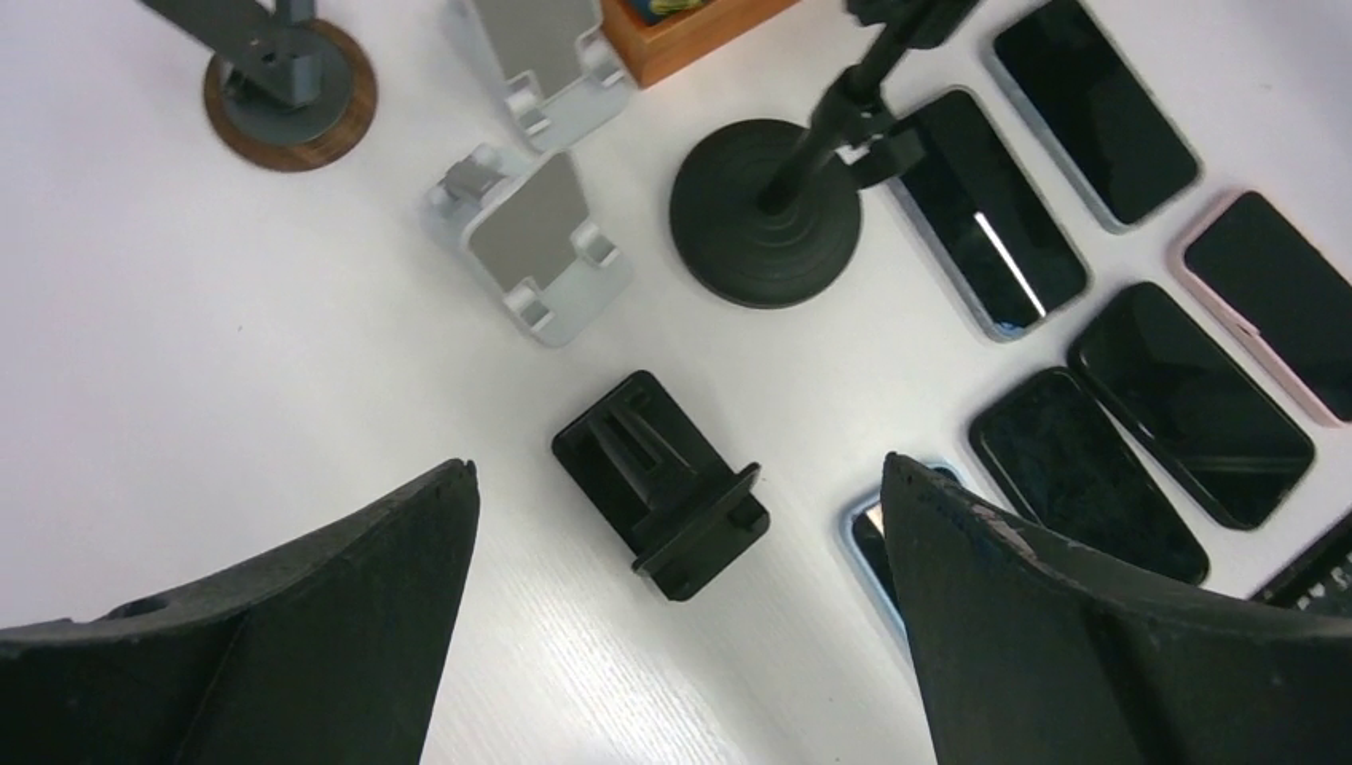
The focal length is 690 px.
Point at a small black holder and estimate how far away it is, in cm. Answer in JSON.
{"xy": [678, 506], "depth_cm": 29.0}
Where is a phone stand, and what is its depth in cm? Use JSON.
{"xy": [538, 48], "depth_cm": 35.6}
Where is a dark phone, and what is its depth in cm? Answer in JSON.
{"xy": [1115, 134], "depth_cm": 42.5}
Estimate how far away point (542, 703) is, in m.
0.362
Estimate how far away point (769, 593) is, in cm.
37.9
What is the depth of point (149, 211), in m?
0.377
